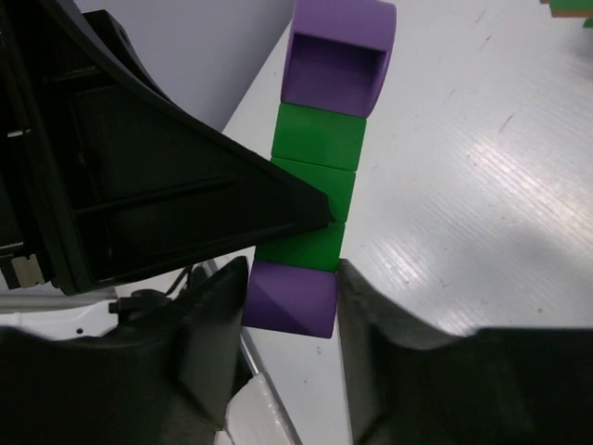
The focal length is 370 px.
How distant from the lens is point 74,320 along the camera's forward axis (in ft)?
1.279

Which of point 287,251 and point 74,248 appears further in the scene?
point 287,251

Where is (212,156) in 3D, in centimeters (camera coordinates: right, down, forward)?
(-3.0, -2.1, 11.8)

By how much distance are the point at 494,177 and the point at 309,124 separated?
24.7 cm

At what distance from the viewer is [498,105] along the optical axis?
1.054 feet

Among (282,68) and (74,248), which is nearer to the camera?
(74,248)

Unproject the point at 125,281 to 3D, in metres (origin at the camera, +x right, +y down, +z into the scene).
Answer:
(-0.057, 0.020, 0.116)

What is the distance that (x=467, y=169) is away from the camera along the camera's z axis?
0.330m

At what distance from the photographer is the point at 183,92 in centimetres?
58.2

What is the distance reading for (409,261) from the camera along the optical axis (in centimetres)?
35.2

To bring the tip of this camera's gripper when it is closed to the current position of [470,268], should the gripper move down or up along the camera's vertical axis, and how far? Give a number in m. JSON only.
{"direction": "down", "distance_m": 0.023}

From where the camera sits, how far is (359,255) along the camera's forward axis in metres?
0.392

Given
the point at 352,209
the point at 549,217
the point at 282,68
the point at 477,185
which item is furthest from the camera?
the point at 282,68

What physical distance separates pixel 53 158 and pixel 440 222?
0.310m

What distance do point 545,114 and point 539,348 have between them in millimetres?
332

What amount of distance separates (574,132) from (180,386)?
1.089 ft

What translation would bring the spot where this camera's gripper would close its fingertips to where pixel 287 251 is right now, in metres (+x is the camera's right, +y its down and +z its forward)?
(-0.001, -0.007, -0.015)

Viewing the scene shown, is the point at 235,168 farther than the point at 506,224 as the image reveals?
No

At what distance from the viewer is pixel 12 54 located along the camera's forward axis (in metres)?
0.095

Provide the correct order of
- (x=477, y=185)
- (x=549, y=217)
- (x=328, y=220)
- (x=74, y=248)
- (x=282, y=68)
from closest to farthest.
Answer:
1. (x=74, y=248)
2. (x=328, y=220)
3. (x=549, y=217)
4. (x=477, y=185)
5. (x=282, y=68)

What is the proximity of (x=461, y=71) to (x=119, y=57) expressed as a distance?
1.035 feet

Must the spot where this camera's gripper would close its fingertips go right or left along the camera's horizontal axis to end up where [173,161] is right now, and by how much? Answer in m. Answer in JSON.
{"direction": "left", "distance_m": 0.037}

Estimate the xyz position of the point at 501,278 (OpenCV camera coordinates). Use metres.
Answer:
(0.163, 0.048, 0.296)

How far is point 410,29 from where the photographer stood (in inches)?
15.64

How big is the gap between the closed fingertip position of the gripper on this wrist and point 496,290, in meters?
0.225

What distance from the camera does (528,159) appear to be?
11.72 inches

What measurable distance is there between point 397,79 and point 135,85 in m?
0.346
